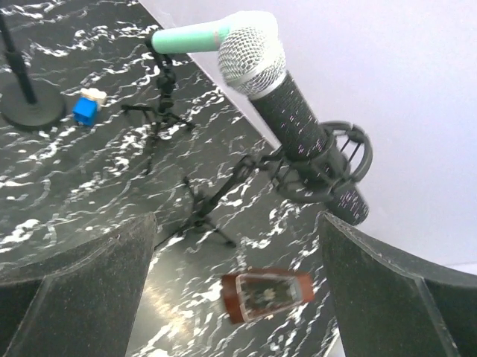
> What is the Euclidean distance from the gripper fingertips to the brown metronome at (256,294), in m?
0.388 metres.
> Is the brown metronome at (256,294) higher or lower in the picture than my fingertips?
Lower.
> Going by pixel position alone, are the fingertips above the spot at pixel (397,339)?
Yes.
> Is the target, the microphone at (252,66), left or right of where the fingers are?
Right.
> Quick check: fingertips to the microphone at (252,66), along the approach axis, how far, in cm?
11.5 centimetres.
